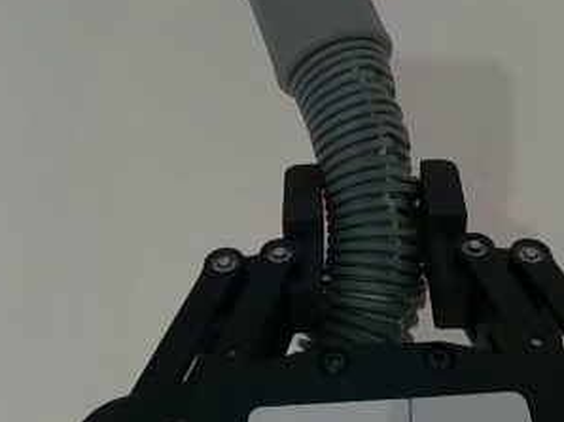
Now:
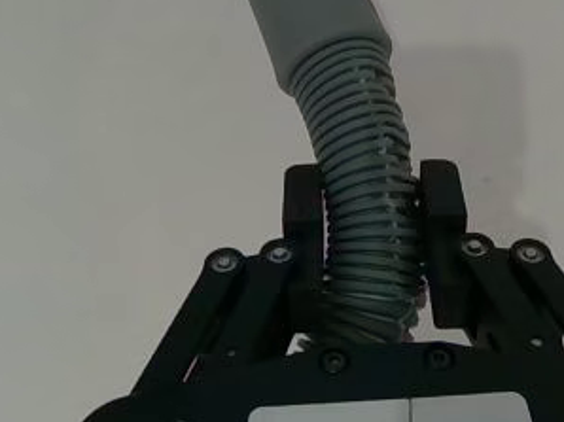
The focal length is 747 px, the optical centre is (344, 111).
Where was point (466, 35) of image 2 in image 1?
[463, 36]
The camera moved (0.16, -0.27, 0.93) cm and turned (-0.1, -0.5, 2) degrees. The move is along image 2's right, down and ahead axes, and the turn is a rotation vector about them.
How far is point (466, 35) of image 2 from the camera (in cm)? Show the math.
In image 1: (463, 36)
Lens distortion: small
Without the rotation = (463, 36) rotated by (0.1, 0.5, -2) degrees = (467, 30)
Disparity in y = 30 - 35 = -5 px, too small to triangulate
Depth ≈ 33.0 cm
